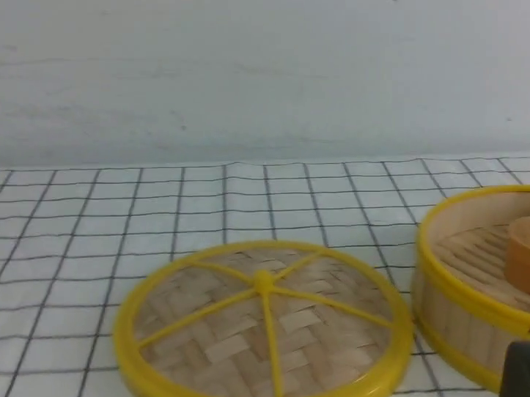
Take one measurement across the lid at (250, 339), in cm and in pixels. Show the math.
Real size ≈ 21.3 cm
Endpoints: (114, 339), (411, 339)
Size in the image = 411 - 114 = 297 px
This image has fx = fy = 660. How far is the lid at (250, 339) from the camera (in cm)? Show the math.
Distance = focal length * real size / size in the image = 660 * 21.3 / 297 = 47.3 cm
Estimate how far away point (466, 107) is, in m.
0.797
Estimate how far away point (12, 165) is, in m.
0.780
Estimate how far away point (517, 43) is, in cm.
76.5
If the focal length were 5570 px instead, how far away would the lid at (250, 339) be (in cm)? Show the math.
Distance = focal length * real size / size in the image = 5570 * 21.3 / 297 = 399.5 cm
